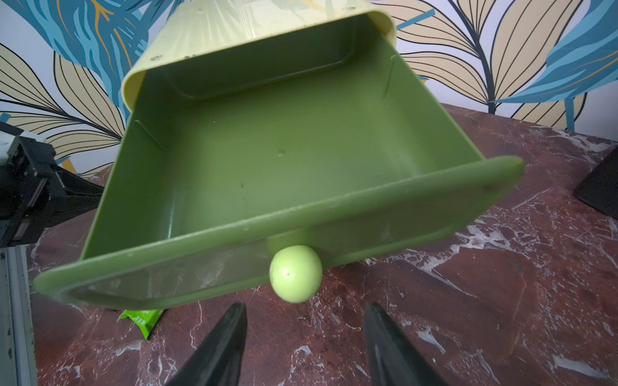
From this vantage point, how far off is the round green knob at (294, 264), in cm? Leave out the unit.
8.6

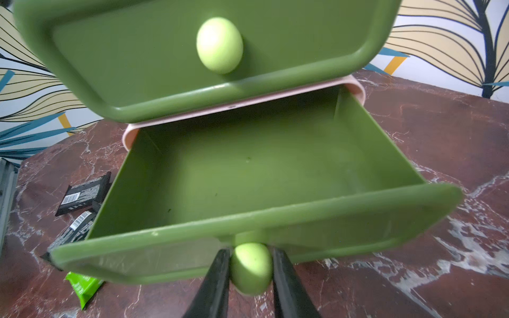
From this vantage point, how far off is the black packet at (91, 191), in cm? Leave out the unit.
29.3

